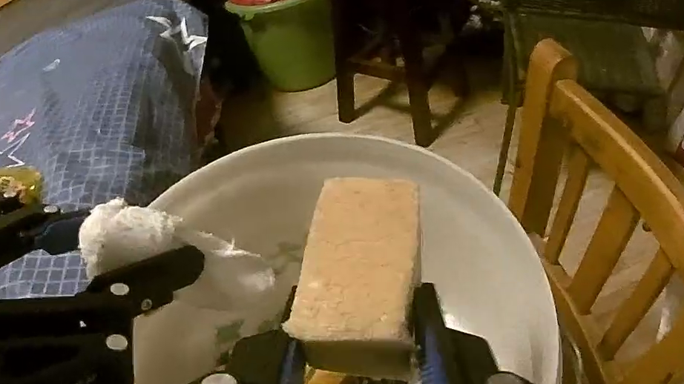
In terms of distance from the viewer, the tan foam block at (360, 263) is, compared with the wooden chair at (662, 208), closer.
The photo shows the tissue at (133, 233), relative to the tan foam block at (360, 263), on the left.
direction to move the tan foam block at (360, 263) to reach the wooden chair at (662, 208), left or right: right
